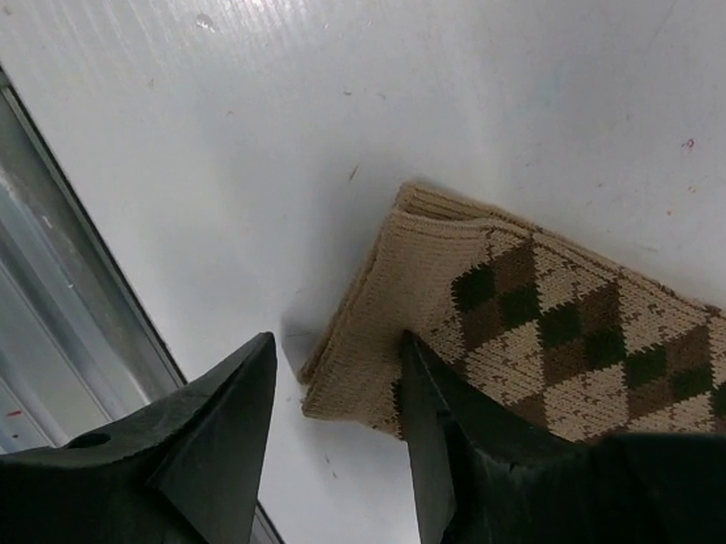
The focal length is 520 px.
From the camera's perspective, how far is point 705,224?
13.3cm

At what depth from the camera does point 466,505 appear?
0.202 ft

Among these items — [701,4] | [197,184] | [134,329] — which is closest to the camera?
[701,4]

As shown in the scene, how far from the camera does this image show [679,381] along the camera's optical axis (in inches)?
5.68

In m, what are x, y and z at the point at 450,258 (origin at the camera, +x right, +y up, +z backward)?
(0.023, 0.004, -0.135)

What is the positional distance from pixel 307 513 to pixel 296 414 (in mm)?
50

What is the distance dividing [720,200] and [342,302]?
102 millimetres

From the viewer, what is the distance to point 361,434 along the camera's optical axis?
0.176 m

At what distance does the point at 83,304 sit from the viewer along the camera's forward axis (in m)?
0.159

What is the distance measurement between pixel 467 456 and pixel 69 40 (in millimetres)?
132

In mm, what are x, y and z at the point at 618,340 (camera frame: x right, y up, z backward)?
(70, -19, -142)

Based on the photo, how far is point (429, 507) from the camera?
95 mm

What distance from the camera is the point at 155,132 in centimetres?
13.5

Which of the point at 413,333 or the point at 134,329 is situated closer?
the point at 413,333

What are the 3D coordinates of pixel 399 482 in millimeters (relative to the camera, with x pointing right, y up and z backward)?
(13, -77, -185)

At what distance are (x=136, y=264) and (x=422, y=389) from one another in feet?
0.319

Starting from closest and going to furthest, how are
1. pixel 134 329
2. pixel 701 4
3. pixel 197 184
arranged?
pixel 701 4 → pixel 197 184 → pixel 134 329

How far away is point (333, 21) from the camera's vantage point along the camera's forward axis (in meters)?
0.120

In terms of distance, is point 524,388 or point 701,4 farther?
point 524,388

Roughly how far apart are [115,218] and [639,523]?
149 millimetres

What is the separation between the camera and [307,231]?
0.144 metres

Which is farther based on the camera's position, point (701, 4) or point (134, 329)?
point (134, 329)
